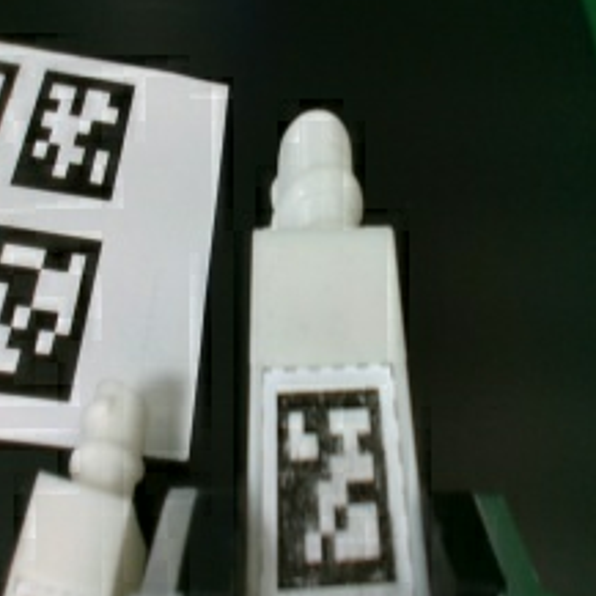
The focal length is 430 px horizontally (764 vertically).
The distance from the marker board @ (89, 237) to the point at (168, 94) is 6.6 cm.
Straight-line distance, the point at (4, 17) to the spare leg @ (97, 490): 19.4 cm.
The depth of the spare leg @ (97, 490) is 14.6 cm.
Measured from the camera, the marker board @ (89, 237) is 20.8 cm away.
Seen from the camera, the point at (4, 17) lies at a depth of 25.1 cm.
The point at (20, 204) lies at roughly 21.0 cm from the camera.
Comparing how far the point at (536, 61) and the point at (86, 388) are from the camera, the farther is the point at (536, 61).
